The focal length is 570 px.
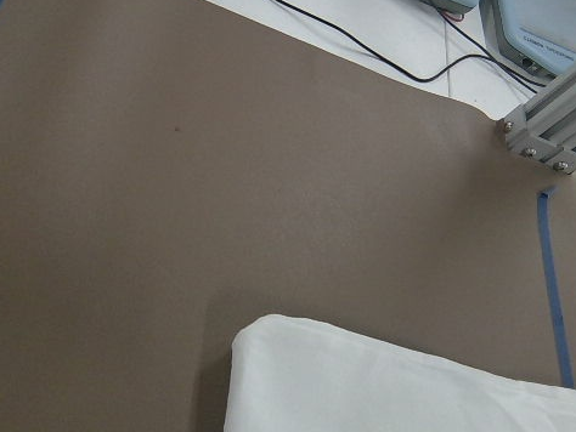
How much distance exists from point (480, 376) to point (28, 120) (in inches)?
11.42

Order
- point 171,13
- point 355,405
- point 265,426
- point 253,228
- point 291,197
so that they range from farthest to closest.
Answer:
point 171,13 > point 291,197 > point 253,228 > point 355,405 > point 265,426

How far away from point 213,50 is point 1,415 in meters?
0.246

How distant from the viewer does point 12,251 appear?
26.0cm

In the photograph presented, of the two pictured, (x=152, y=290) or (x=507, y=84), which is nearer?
(x=152, y=290)

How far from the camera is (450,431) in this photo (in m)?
0.311

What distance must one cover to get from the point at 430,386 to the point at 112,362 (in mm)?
173

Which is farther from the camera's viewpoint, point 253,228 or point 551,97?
point 551,97

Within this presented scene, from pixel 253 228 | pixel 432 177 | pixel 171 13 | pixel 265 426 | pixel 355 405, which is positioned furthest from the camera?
pixel 432 177

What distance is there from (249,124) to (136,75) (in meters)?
0.074

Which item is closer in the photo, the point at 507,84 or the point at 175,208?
the point at 175,208

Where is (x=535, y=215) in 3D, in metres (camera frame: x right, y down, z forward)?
(0.185, -0.001, 0.425)

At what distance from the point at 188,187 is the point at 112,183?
41 mm

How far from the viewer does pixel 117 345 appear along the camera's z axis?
0.260 metres

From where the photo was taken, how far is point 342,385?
11.50 inches

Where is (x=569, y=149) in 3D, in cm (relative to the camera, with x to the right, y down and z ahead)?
(21.5, -5.1, 43.3)

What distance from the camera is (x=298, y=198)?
13.47 inches

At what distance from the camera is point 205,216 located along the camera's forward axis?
31.0 centimetres

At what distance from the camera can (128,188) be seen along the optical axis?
0.299 meters

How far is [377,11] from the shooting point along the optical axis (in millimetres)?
649

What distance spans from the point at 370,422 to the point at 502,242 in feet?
0.571

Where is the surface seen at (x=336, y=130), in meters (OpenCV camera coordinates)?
(0.032, -0.058, 0.382)

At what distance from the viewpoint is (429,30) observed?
674 mm
